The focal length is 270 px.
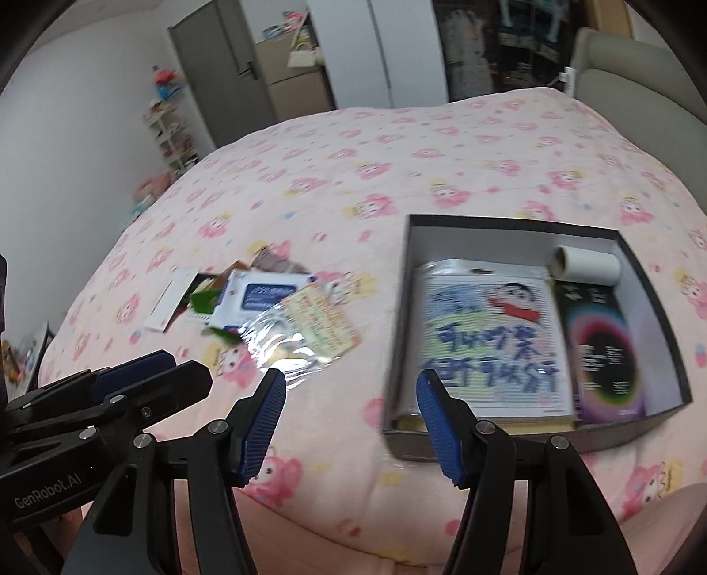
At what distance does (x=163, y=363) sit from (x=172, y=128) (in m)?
2.729

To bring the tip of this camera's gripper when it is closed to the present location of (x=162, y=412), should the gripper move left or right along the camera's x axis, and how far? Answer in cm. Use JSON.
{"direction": "left", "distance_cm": 8.1}

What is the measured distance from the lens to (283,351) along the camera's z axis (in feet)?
1.048

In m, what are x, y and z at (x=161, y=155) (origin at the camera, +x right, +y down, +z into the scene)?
(-1.740, -1.358, 1.785)

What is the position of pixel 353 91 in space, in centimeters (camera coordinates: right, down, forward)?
(2.4, -145.9, 147.5)

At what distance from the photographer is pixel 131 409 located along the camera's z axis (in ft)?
0.245

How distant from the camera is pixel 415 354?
0.257 meters

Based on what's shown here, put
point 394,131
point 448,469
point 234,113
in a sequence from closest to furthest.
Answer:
point 448,469 → point 394,131 → point 234,113

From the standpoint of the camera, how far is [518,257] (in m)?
0.296

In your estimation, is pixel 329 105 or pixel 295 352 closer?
pixel 295 352

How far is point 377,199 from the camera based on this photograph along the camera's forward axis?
1.615ft

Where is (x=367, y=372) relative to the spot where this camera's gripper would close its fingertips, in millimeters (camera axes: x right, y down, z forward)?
(18, 39, 161)

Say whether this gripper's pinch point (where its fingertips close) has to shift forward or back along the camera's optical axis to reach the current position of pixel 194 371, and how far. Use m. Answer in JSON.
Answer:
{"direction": "back", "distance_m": 0.020}

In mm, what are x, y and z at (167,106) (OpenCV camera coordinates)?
(-1675, -1798, 1574)

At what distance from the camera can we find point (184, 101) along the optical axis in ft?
5.957

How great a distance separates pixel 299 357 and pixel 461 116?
1.015 metres

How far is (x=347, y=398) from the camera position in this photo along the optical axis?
27.5 centimetres

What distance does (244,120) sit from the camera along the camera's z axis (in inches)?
84.94

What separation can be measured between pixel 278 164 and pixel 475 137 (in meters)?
0.605

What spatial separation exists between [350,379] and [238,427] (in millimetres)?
218

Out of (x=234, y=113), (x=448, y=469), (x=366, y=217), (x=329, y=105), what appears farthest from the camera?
(x=234, y=113)

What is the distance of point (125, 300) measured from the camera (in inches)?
18.54

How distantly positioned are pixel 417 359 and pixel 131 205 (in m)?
2.507

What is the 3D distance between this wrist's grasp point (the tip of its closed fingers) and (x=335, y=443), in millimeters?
161

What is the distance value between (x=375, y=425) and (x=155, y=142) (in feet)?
9.144

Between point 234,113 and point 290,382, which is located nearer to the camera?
point 290,382

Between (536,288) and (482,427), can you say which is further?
(536,288)
